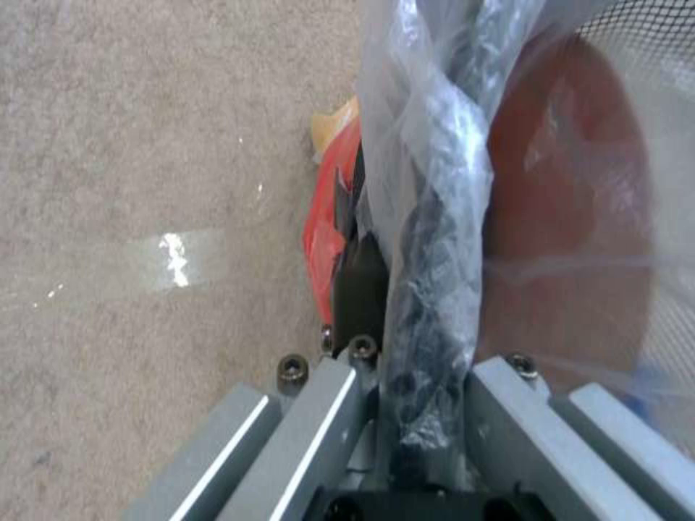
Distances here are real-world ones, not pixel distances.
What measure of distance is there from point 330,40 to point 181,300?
10.58 inches

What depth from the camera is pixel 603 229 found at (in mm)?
188

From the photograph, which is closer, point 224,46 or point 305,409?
point 305,409

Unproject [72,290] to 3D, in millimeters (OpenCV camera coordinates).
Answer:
(-265, 24, 338)

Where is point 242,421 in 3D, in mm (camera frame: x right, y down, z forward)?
(-23, 28, 79)

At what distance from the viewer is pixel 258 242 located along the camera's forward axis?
1.237 ft

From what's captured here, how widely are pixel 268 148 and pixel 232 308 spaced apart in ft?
0.44

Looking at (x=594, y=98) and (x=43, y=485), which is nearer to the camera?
(x=594, y=98)

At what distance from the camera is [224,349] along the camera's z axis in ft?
1.20

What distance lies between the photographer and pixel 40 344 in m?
0.33

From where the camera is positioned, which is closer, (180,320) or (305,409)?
(305,409)

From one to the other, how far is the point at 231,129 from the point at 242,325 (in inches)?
6.13

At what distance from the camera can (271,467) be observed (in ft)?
0.22

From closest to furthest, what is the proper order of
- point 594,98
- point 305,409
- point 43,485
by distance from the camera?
1. point 305,409
2. point 594,98
3. point 43,485

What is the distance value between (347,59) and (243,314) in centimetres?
24.4

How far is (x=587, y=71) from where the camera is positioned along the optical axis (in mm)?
171

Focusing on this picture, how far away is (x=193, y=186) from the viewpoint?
0.36 meters

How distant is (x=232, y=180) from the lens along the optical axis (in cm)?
37.3

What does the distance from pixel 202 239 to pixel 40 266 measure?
14.7cm

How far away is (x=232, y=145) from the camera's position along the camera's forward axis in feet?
1.23

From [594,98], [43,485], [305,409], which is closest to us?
[305,409]

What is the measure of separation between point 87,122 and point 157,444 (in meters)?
0.25

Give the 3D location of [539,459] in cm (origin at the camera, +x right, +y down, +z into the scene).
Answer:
(3.7, 2.9, 6.7)
